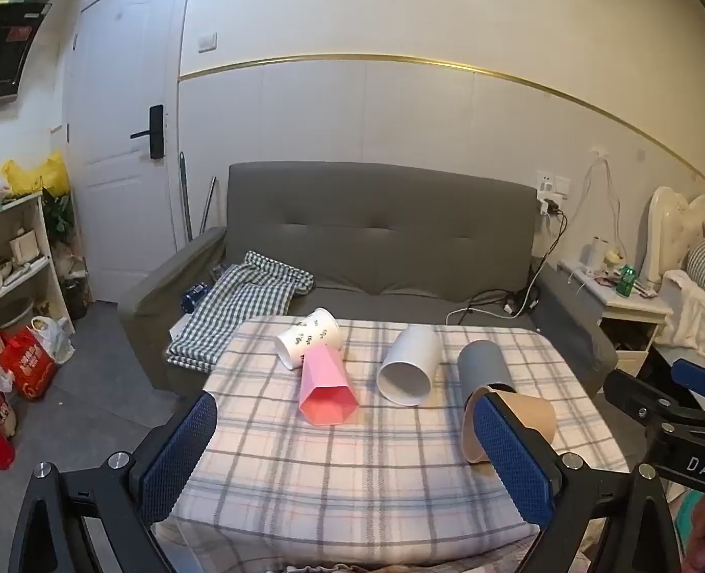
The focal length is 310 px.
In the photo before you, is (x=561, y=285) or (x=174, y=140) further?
(x=174, y=140)

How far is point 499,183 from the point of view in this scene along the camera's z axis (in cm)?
98.4

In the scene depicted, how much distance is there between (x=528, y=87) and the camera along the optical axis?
2.917ft

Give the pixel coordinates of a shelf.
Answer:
(9, 262)

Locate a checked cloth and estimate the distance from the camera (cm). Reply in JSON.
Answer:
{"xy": [249, 298], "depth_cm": 90.0}

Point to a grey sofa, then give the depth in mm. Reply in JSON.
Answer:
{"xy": [381, 231], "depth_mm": 1063}

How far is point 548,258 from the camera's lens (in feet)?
3.822

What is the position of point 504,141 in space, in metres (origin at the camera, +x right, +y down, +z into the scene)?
(0.576, -0.557, 0.997)

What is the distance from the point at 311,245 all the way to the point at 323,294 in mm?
180

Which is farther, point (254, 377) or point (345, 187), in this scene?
point (345, 187)

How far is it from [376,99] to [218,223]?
81.3 centimetres

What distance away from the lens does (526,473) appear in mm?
66

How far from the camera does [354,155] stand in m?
1.089

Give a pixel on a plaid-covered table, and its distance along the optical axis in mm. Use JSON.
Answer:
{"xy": [335, 471], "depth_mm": 285}

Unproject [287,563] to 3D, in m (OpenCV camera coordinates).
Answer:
(-0.063, 0.277, 0.218)

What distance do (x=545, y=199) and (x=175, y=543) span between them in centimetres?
138.6

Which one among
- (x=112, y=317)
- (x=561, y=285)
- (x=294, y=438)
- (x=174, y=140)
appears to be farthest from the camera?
(x=112, y=317)

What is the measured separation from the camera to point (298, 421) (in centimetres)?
34.6

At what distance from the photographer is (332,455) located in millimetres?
303

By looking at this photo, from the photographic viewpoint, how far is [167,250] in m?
1.322

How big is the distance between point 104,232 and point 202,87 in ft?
3.131
